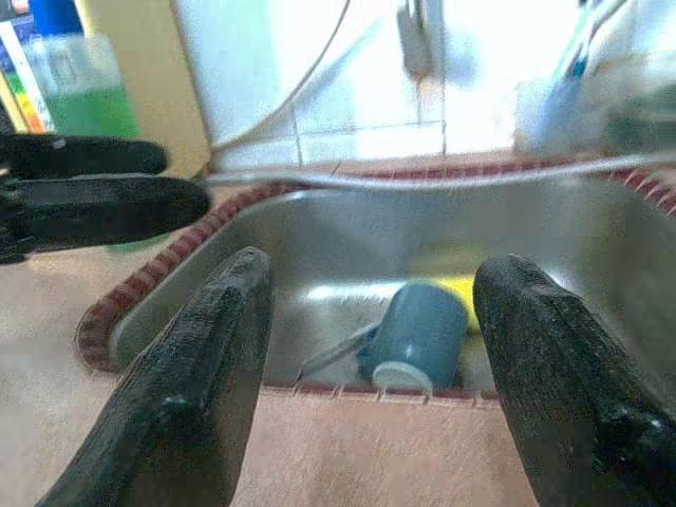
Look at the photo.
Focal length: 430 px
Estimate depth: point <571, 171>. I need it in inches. 16.6 in.
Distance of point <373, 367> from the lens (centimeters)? 39.1 cm.
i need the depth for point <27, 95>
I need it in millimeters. 414 mm.
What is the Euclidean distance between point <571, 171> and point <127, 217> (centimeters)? 40.9 cm.
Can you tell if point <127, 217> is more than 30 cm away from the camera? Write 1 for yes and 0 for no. 0
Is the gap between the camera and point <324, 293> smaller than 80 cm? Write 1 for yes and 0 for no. 1
